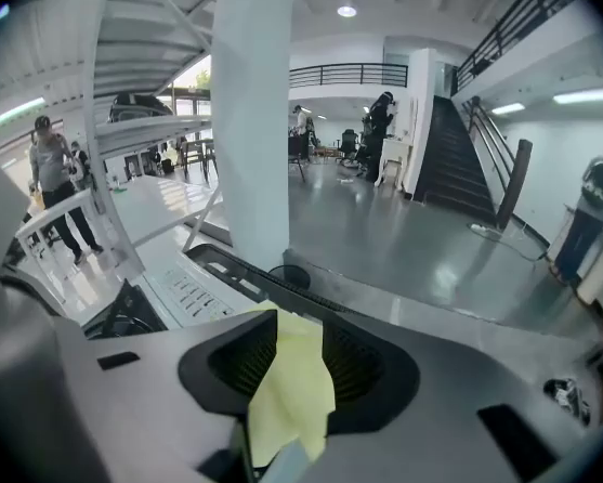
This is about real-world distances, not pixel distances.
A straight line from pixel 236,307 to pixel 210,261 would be 234 millimeters long.
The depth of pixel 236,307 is 170 millimeters.
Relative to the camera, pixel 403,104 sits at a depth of 2075 millimeters.
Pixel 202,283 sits 193 millimeters from the camera.
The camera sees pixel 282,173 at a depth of 724 millimeters.
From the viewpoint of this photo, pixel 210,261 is 355 millimeters away.
